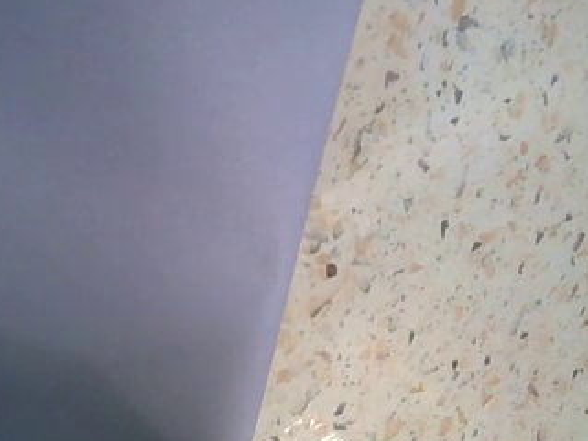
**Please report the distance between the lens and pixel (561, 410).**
It's 0.146 m away.

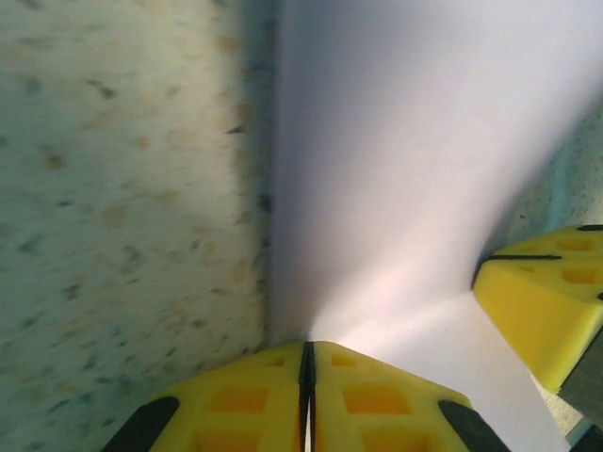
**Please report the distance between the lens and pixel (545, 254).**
It's 0.119 m away.

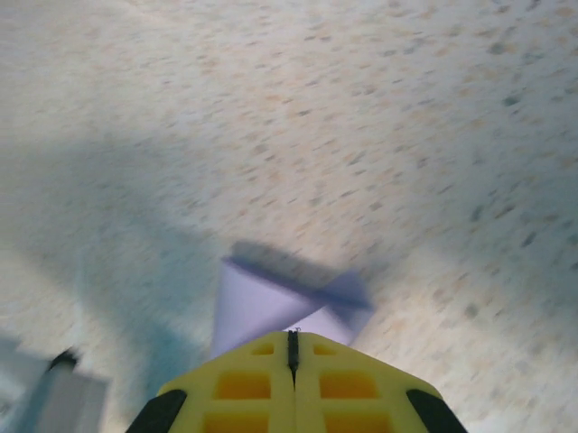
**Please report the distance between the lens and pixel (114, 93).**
It's 0.254 m away.

